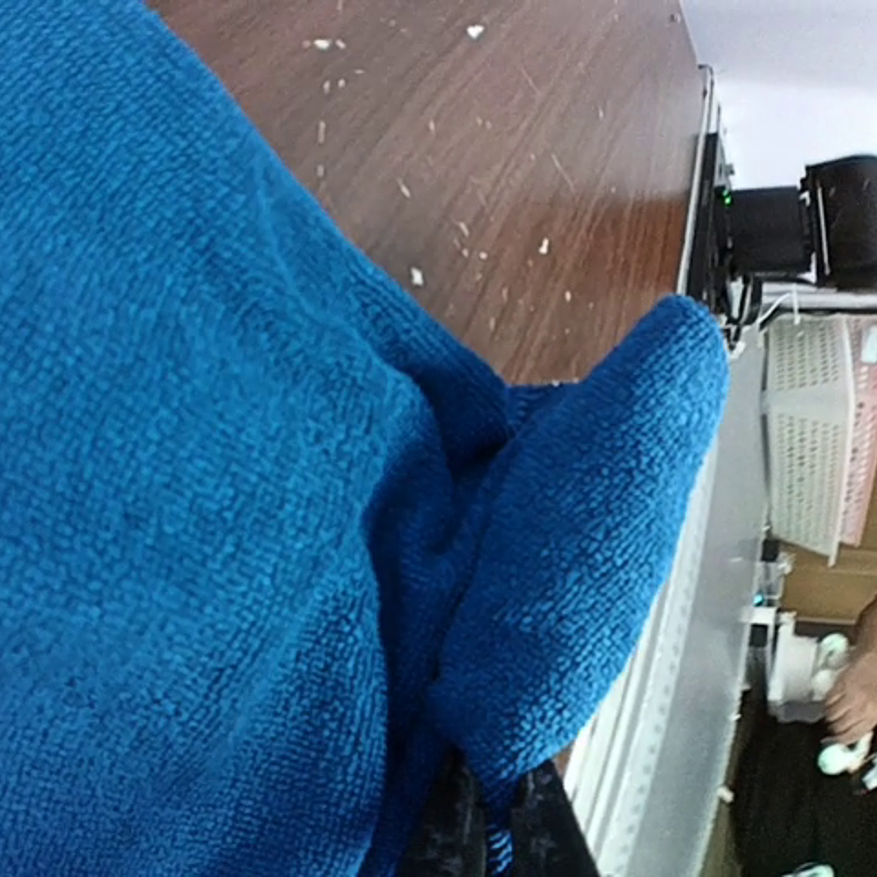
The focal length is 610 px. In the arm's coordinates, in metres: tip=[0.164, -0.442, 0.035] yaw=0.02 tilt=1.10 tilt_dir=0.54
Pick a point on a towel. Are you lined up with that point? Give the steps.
Towel: at (165, 475)
Going straight down, the gripper lands at: (440, 759)
Offset right in the image ≈ -0.048 m
Offset up in the image ≈ 0.049 m
Image right, in the arm's axes = (cos(yaw), sin(yaw)) = (cos(0.02), sin(0.02)) = (1.000, 0.020)
Image up, in the arm's axes = (-sin(yaw), cos(yaw)) = (-0.020, 1.000)
Move = offset right · image right + offset up · image up = -0.048 · (1.000, 0.020) + 0.049 · (-0.020, 1.000) = (-0.049, 0.048) m
Goal = tip + move = (0.164, -0.442) + (-0.049, 0.048) = (0.115, -0.394) m
Distance to move = √((-0.049)² + 0.048²) = 0.069 m
Lined up (within 0.02 m)? 0.069 ≥ 0.02, so no
